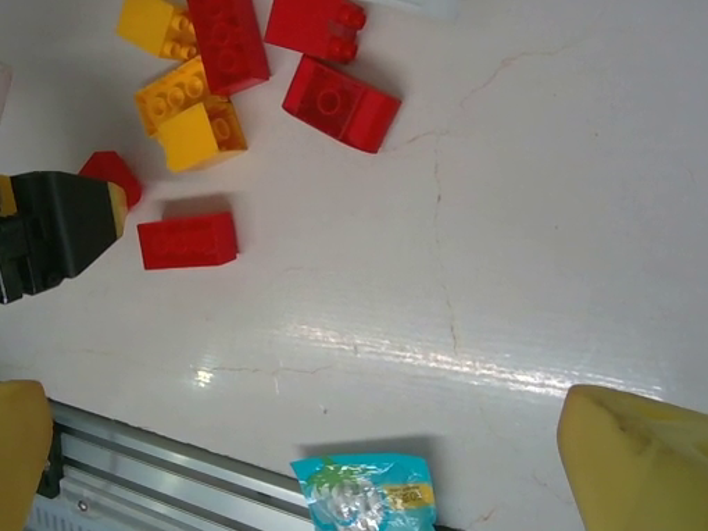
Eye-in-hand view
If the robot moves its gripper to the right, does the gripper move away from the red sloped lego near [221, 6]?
Yep.
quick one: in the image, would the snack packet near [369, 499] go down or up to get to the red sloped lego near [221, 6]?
Up.
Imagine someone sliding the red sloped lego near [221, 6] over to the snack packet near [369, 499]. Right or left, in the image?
Right.
